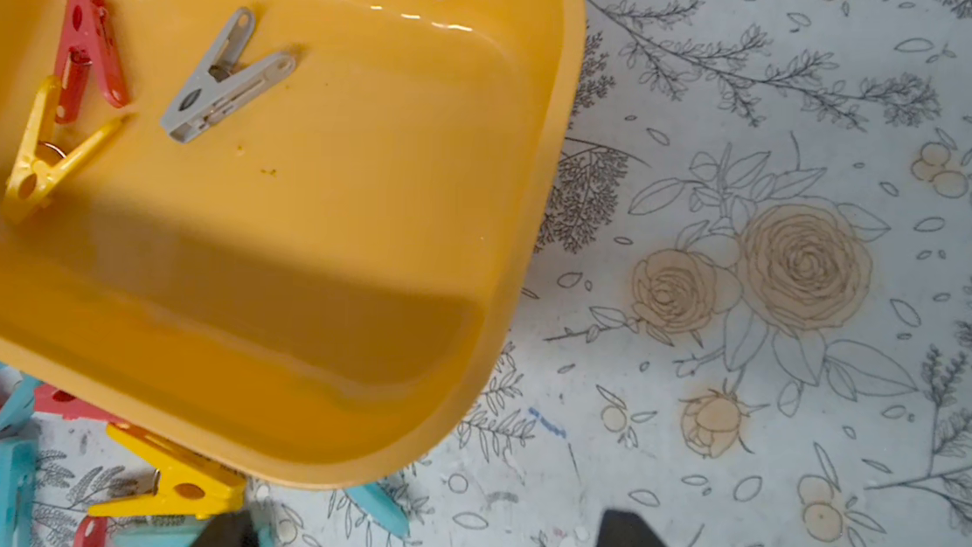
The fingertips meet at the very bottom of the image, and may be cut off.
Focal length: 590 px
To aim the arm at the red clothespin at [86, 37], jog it 14.5 cm to the left and 3.8 cm up.
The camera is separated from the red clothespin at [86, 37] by 24.8 cm.
